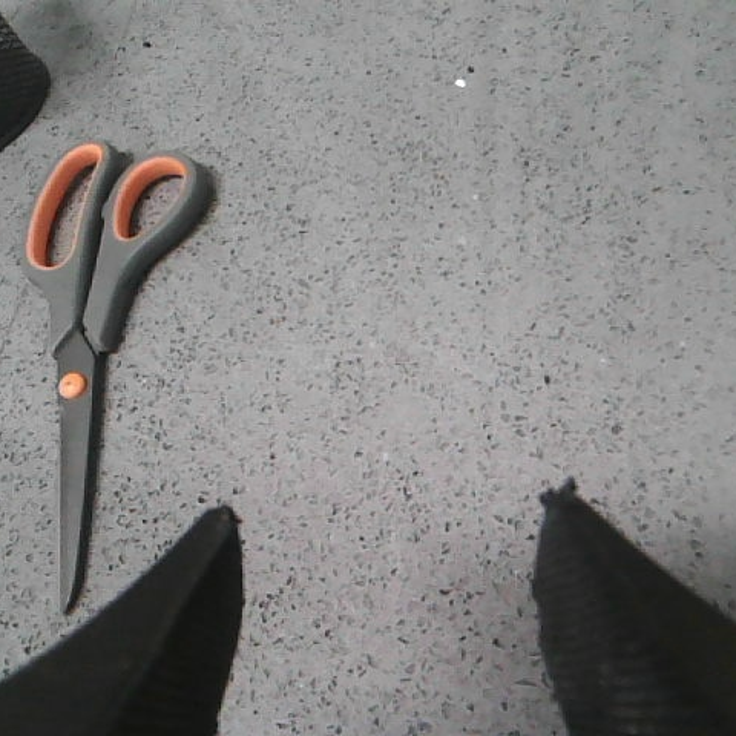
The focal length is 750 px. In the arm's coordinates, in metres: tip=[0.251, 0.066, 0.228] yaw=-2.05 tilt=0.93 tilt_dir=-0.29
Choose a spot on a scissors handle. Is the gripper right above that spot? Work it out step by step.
Scissors handle: at (128, 253)
Going straight down, the gripper lands at: (497, 668)
Error right in the image ~ -0.131 m
Error up in the image ~ 0.161 m
Image right, in the arm's axes = (cos(yaw), sin(yaw)) = (cos(-2.05), sin(-2.05)) = (-0.461, -0.887)
Image up, in the arm's axes = (-sin(yaw), cos(yaw)) = (0.887, -0.461)
Move = error right * image right + error up * image up = -0.131 * (-0.461, -0.887) + 0.161 * (0.887, -0.461) = (0.203, 0.042) m
New position = tip + move = (0.251, 0.066) + (0.203, 0.042) = (0.454, 0.108) m
Length of the move = sqrt(0.203**2 + 0.042**2) = 0.207 m
Lined up (within 0.02 m)? 0.207 >= 0.02, so no
